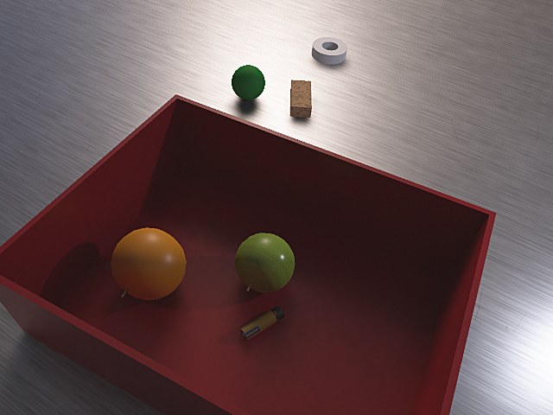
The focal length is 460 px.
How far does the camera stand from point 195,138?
0.61m

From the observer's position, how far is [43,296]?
483 millimetres

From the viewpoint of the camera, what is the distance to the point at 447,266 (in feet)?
1.81

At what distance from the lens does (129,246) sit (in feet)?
1.54

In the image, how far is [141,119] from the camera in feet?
2.38

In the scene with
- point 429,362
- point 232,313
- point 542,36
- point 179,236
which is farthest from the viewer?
point 542,36

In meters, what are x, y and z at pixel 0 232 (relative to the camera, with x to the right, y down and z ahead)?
(-0.344, 0.031, 0.568)

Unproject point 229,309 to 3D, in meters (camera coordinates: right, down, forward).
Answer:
(-0.053, 0.115, 0.512)

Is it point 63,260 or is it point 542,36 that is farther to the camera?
point 542,36

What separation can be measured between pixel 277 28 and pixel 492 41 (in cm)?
45.5

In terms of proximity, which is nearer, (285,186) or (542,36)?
(285,186)

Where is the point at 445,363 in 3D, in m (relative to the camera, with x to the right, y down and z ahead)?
(0.145, 0.133, 0.390)

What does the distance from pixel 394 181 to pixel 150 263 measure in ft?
0.90

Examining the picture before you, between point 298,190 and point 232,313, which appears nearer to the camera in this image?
point 232,313

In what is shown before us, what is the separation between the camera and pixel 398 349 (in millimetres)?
493

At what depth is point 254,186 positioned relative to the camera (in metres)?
0.62

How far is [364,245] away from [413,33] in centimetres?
59.5

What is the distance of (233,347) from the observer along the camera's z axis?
484 millimetres

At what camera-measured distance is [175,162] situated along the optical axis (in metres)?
0.63

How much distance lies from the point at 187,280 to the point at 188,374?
0.367 feet

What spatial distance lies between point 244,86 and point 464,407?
0.54 m

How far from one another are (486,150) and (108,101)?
2.035 ft

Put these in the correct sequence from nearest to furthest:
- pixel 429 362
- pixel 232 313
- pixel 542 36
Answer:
pixel 429 362 → pixel 232 313 → pixel 542 36
